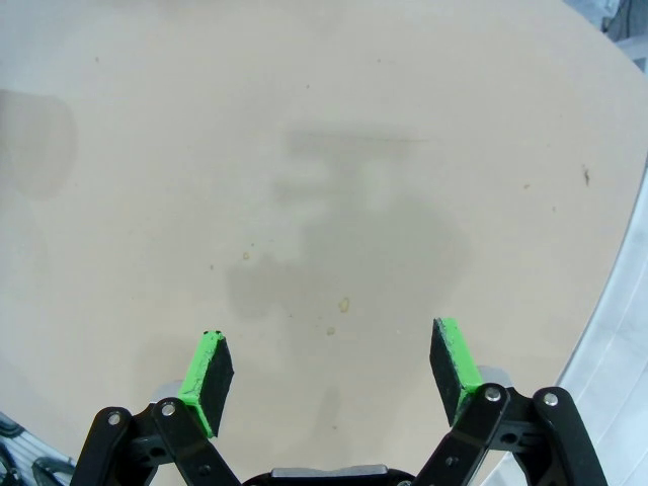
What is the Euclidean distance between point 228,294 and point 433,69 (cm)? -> 21.9
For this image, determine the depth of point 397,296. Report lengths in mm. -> 266
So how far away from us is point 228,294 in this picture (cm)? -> 25.8
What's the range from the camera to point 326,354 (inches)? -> 10.8
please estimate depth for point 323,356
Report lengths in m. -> 0.274
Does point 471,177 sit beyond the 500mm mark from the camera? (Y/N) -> N
